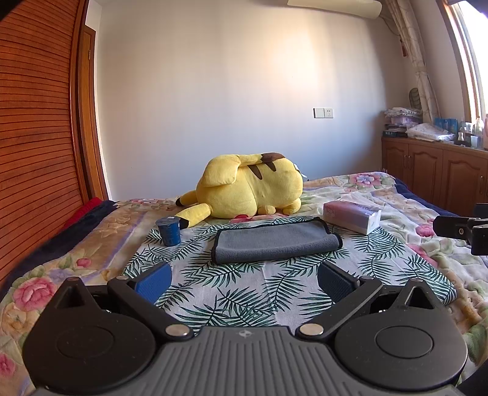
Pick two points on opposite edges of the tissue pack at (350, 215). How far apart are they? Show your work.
Physical size ≈ 7.4 cm
Endpoints: (347, 229), (354, 202)
Size in the image = sqrt((354 - 347)^2 + (229 - 202)^2) = 28 px
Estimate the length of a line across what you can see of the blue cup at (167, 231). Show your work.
Physical size ≈ 5.5 cm
Endpoints: (159, 232), (180, 231)
Size in the image = sqrt((180 - 159)^2 + (232 - 231)^2) = 21 px
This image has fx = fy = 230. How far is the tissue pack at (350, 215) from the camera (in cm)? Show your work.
Depth = focal length * physical size / size in the image = 230 * 7.4 / 28 = 60.8 cm
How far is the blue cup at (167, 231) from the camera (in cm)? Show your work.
Depth = focal length * physical size / size in the image = 230 * 5.5 / 21 = 60.2 cm
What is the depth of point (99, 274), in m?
0.458
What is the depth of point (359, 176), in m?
1.063
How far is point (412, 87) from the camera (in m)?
1.456
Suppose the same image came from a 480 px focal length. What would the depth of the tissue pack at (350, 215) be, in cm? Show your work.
Depth = focal length * physical size / size in the image = 480 * 7.4 / 28 = 126.9 cm
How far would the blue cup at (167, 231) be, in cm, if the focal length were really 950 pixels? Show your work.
Depth = focal length * physical size / size in the image = 950 * 5.5 / 21 = 248.8 cm
